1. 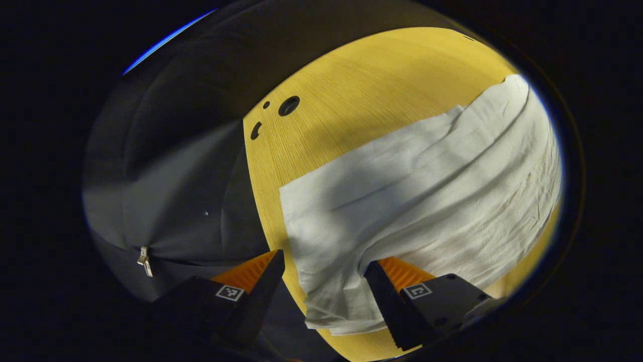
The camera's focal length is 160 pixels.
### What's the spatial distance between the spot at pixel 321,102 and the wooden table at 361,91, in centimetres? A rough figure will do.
~7cm

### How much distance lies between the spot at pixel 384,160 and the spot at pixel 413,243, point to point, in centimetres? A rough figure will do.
~10cm

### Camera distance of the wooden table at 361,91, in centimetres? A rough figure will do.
~21cm

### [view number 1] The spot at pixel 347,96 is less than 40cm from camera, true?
yes

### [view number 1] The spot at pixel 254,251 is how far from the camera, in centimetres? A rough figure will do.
~46cm

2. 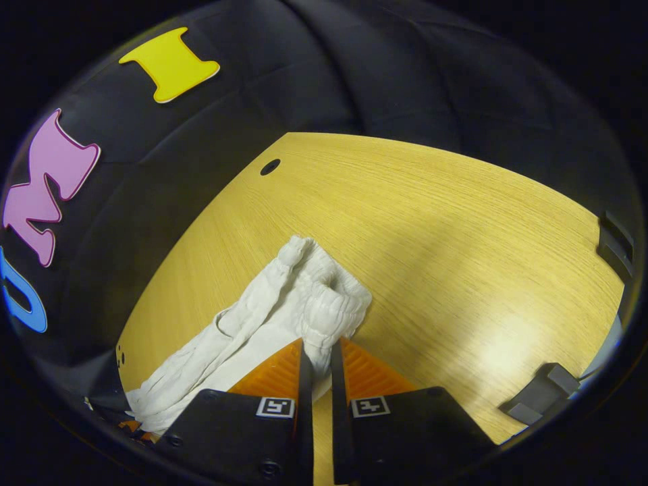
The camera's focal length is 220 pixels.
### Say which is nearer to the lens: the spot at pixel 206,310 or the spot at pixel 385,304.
the spot at pixel 385,304

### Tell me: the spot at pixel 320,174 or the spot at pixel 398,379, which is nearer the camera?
the spot at pixel 398,379

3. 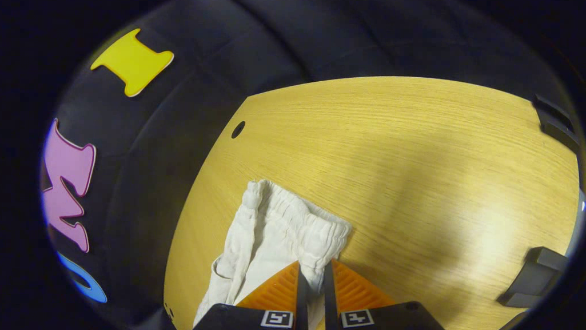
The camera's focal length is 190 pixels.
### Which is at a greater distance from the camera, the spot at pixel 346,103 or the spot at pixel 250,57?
the spot at pixel 250,57

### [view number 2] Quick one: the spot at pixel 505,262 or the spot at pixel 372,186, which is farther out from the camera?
the spot at pixel 372,186

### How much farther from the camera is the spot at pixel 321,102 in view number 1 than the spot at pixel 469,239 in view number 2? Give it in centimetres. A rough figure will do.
10cm

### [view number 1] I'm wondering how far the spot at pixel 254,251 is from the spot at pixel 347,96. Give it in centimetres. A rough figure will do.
~55cm

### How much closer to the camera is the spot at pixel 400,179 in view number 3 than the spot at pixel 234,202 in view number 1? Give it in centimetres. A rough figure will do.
30cm

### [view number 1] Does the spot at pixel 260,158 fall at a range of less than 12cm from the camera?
no

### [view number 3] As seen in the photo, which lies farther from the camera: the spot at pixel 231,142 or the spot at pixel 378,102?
the spot at pixel 231,142

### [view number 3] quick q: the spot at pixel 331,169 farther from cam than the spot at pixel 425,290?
yes

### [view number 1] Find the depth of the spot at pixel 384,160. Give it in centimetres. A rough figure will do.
~16cm

